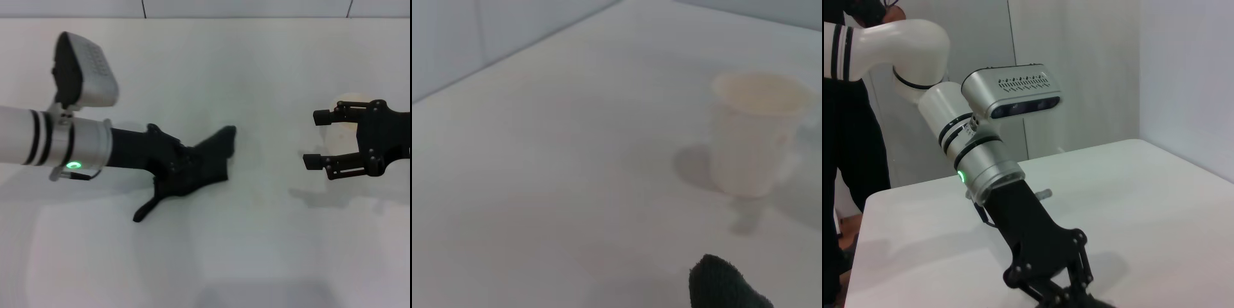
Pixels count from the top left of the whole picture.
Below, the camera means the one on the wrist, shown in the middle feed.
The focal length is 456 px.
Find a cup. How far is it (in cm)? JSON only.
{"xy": [756, 133], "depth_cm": 31.4}
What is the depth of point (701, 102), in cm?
48.4
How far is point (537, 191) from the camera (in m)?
0.340
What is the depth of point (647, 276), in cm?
28.6
